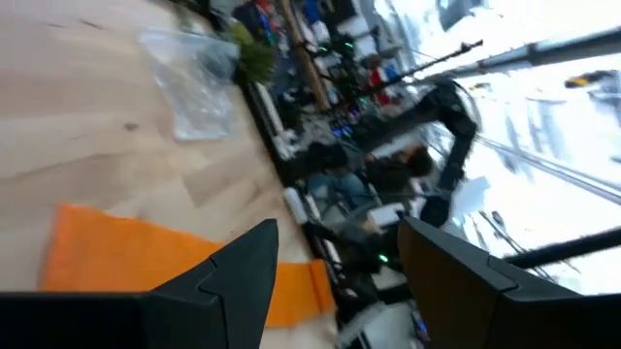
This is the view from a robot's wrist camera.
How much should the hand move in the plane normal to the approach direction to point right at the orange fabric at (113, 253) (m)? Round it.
Left 0.18m, then down 0.10m
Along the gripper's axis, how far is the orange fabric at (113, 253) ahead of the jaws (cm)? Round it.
13cm
